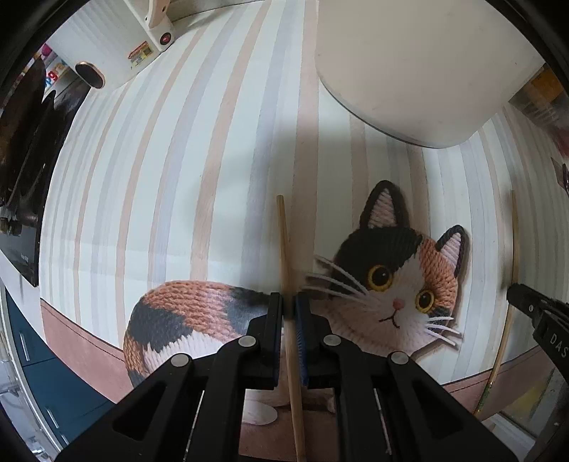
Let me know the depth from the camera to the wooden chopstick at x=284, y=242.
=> Looks like 12.6 centimetres.
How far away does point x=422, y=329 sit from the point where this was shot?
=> That's 11.8 centimetres.
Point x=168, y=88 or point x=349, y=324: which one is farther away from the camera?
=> That's point x=168, y=88.
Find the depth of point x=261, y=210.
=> About 13.2 centimetres.
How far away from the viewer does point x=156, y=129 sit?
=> 14.5 centimetres or so.
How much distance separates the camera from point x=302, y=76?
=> Estimated at 14.0 centimetres.
